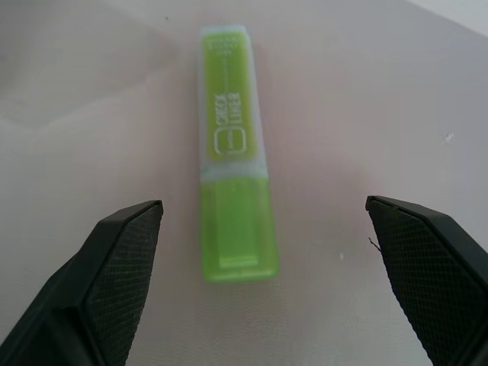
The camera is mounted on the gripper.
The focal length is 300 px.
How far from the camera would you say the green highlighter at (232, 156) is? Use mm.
115 mm

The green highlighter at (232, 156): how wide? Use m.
0.025 m

